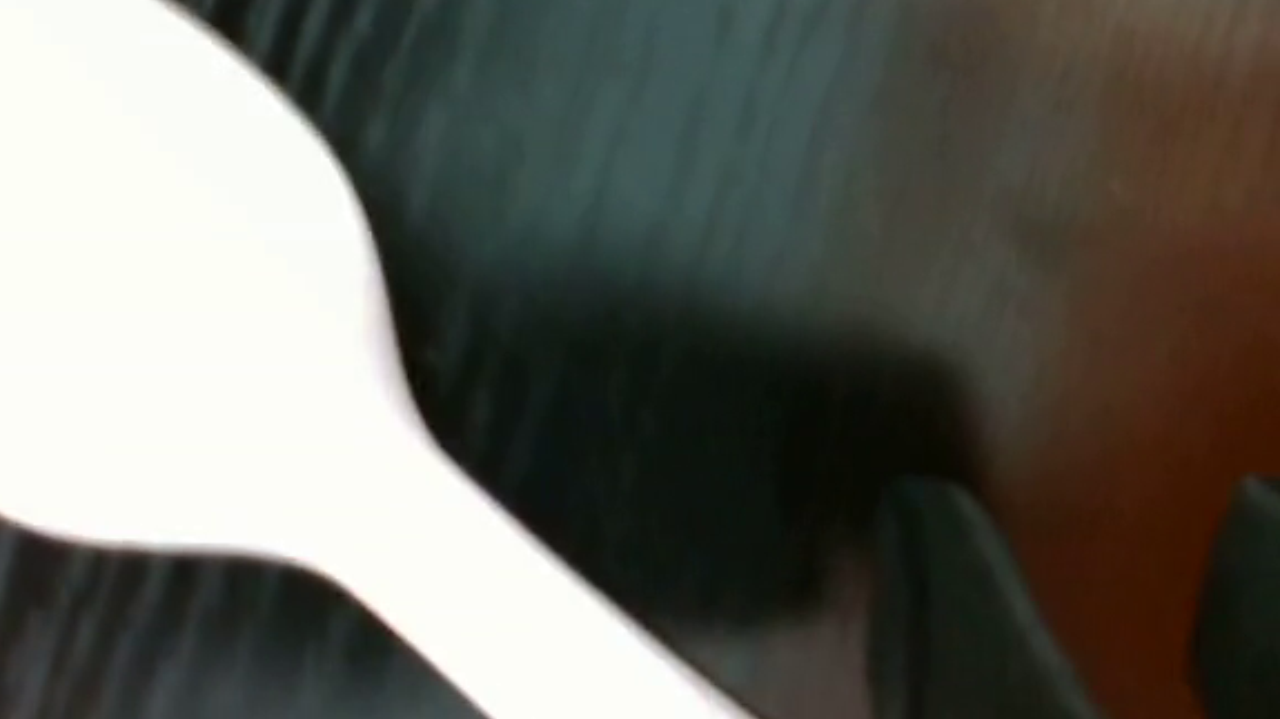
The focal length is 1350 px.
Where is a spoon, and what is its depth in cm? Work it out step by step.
Location: (125, 332)
Edge pixels: (91, 543), (368, 232)
Span in pixels = √((368 - 91)² + (543 - 232)²) = 416 px
Real span ≈ 3.3 cm
Depth = focal length · real span / span in pixels = 1350 · 3.3 / 416 = 10.7 cm
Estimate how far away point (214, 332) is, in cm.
11.1
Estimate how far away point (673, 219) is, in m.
0.12
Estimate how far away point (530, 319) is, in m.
0.12
